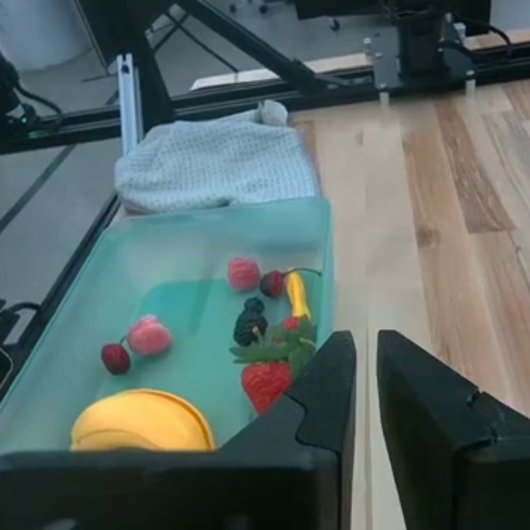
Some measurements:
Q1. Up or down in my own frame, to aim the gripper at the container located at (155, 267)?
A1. down

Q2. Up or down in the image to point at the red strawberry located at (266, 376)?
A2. down

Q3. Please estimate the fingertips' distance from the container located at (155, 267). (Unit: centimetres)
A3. 34.9

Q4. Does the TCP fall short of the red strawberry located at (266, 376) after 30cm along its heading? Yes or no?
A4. no

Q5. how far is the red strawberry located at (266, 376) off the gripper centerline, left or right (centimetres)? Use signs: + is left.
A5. 3.9

